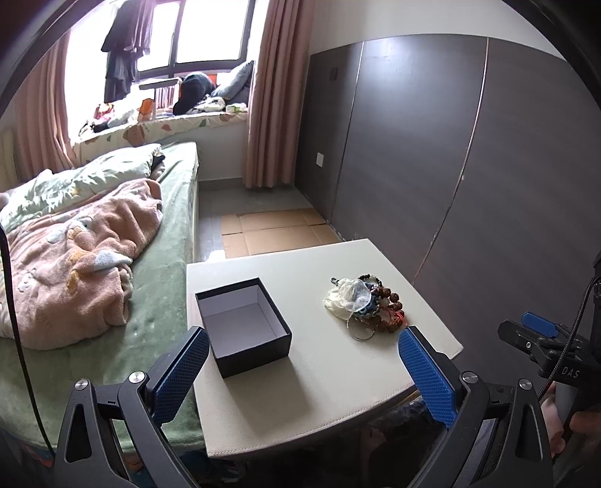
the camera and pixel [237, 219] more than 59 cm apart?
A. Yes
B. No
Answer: A
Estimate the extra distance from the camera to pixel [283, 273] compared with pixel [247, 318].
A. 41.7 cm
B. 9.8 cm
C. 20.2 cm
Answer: B
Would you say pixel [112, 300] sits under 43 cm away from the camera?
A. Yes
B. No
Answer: A
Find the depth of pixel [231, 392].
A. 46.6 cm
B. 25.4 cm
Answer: B
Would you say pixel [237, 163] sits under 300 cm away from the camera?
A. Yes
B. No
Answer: A
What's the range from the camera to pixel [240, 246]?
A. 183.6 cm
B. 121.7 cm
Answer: B
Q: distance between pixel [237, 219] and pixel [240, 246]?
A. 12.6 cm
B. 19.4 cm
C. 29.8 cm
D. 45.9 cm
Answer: C
